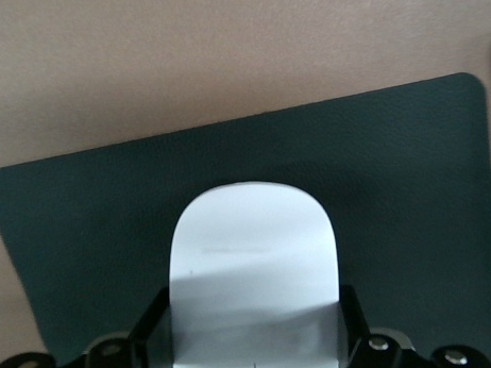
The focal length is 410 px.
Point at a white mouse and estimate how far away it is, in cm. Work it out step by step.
Location: (255, 282)
Edge pixels: (170, 290), (338, 290)
Apparent span = 338 - 170 = 168 px
Physical span ~ 6.1 cm
Depth = focal length * physical span / apparent span = 410 * 6.1 / 168 = 14.9 cm
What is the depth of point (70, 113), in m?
0.16
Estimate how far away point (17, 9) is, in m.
0.15
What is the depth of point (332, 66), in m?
0.16
